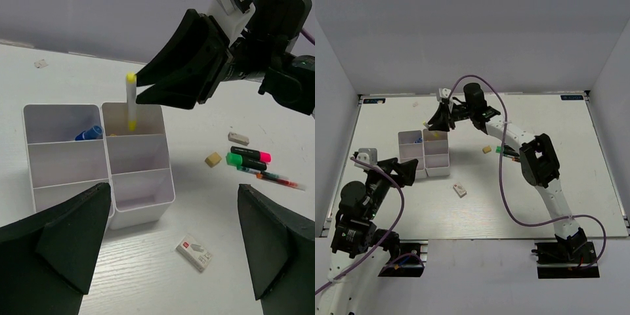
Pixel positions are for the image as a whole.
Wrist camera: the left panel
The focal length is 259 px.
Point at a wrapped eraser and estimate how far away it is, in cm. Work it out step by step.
Pixel: (193, 252)
Edges: (181, 240), (208, 265)
Size in pixels = √((208 − 181)² + (265 − 240)²) = 37 px
Real size ≈ 5.8 cm
Distance = focal length × real size ÷ size in pixels = 259 × 5.8 ÷ 37 = 40.6 cm
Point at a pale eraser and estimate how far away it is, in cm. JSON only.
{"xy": [239, 137], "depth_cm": 64.5}
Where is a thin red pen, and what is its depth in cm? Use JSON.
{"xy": [275, 180], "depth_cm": 61.5}
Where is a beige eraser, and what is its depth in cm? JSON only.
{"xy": [213, 159], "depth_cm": 56.3}
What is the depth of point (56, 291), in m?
0.087
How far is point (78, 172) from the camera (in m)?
0.399
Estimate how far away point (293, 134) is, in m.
0.770
